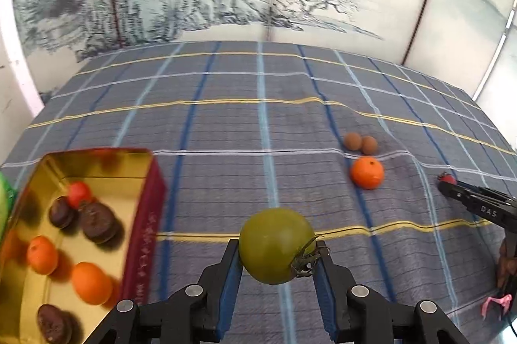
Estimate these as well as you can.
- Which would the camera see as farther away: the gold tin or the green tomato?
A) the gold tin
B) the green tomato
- A
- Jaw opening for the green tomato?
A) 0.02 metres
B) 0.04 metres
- B
